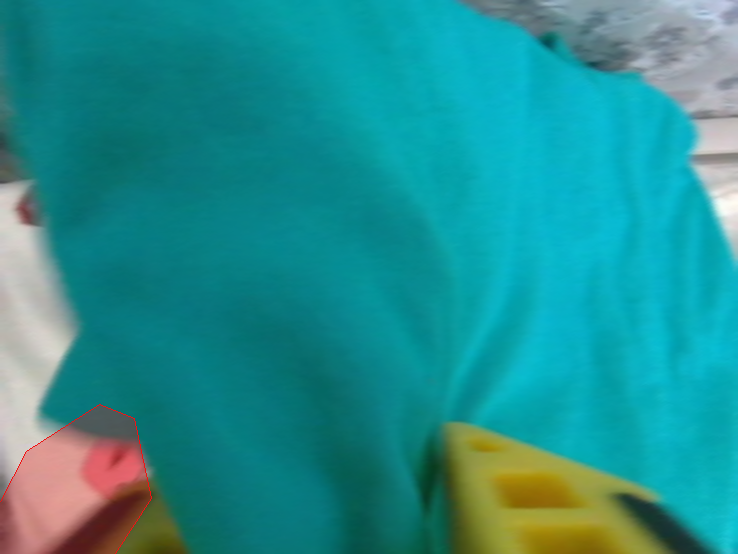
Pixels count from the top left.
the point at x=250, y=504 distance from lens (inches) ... 2.5
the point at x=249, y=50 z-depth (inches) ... 3.5
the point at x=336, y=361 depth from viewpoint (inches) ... 3.0
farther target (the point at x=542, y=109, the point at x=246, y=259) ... point at x=542, y=109
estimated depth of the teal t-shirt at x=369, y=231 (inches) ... 3.7
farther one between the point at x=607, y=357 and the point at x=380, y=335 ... point at x=607, y=357
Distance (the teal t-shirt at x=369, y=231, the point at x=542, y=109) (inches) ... 3.6
